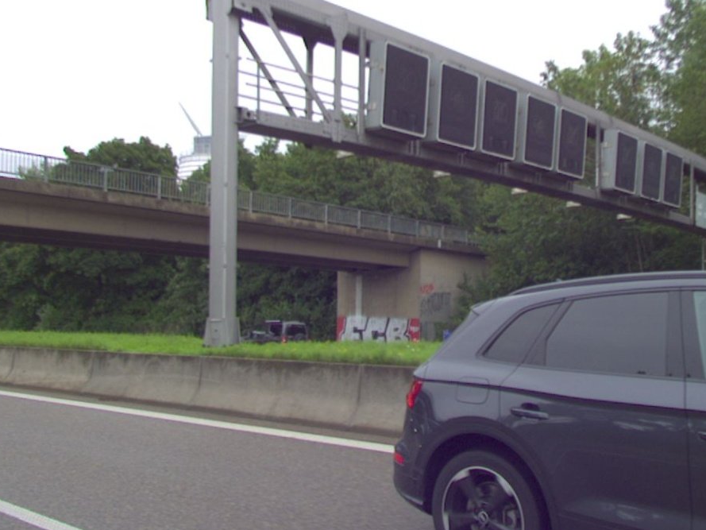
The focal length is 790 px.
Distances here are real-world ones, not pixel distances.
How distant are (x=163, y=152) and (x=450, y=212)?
3405 cm

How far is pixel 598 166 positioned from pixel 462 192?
124ft

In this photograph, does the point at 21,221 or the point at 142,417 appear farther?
the point at 21,221

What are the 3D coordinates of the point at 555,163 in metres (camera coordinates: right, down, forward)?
(5.71, -2.77, 22.16)

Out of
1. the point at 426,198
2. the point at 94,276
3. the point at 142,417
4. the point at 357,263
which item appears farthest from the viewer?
the point at 94,276

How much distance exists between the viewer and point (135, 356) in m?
13.8

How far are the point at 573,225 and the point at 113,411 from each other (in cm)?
2947

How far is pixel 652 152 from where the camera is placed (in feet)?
86.4

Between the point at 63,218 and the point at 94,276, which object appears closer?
the point at 63,218

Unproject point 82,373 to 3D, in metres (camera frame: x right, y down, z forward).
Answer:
(-5.02, 1.97, 14.98)

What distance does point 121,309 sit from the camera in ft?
251

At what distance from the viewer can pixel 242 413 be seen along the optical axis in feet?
36.6

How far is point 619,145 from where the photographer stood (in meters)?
24.8

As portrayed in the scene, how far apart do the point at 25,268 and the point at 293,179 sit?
98.7ft

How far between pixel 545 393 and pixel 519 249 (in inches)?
1538

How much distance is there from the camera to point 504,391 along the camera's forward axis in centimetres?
406

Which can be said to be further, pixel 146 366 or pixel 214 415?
pixel 146 366

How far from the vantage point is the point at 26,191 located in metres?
29.8

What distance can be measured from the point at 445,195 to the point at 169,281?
30.5m

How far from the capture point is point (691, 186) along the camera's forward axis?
30062mm

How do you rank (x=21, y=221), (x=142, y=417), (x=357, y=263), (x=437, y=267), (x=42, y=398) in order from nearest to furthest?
(x=142, y=417) → (x=42, y=398) → (x=21, y=221) → (x=357, y=263) → (x=437, y=267)

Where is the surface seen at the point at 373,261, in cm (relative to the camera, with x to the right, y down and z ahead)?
(121, -20, 4437)

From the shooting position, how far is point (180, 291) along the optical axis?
6642 centimetres
